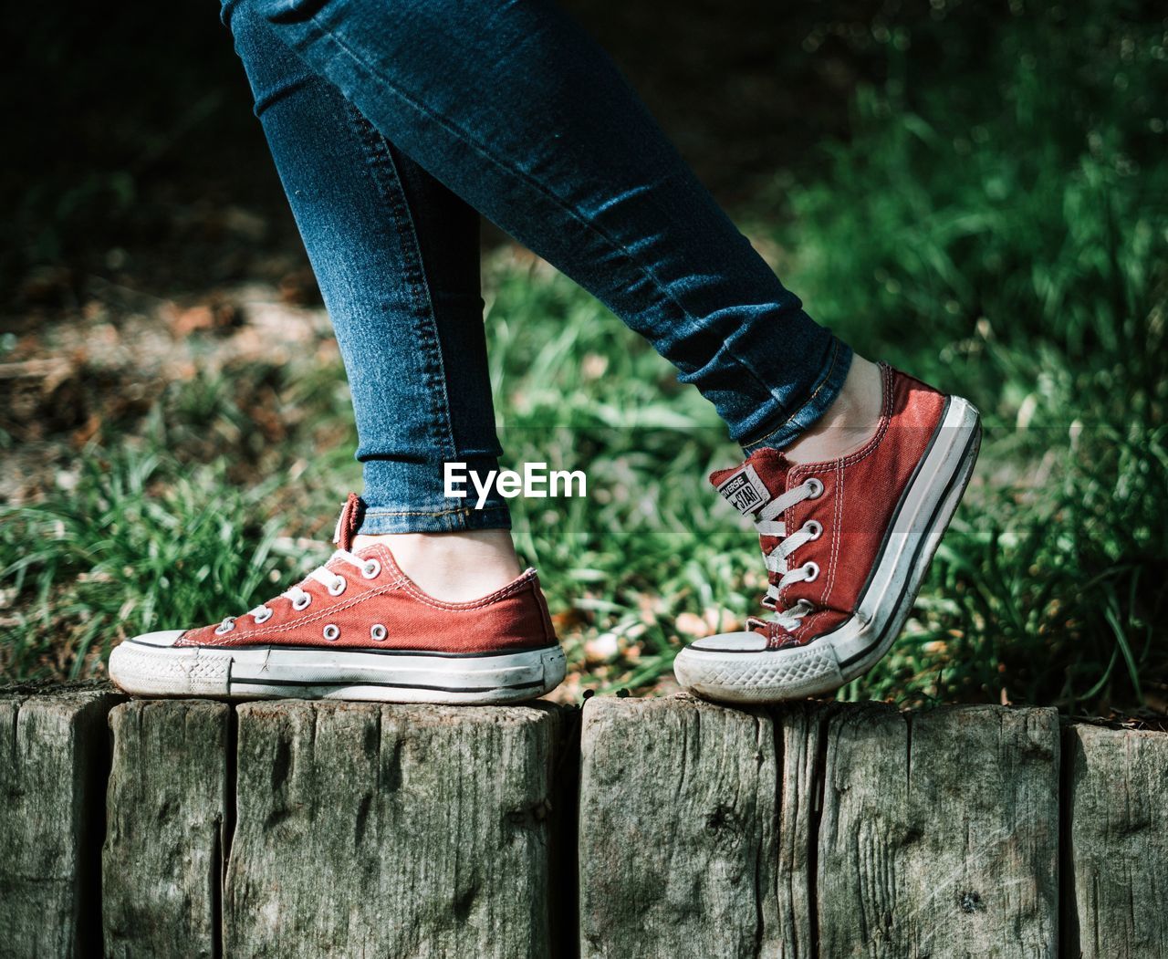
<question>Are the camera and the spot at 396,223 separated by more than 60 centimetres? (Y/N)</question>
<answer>Y</answer>
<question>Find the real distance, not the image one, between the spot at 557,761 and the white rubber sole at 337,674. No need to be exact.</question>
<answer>Approximately 14 centimetres</answer>
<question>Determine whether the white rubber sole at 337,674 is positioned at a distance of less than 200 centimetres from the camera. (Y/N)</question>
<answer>Y</answer>
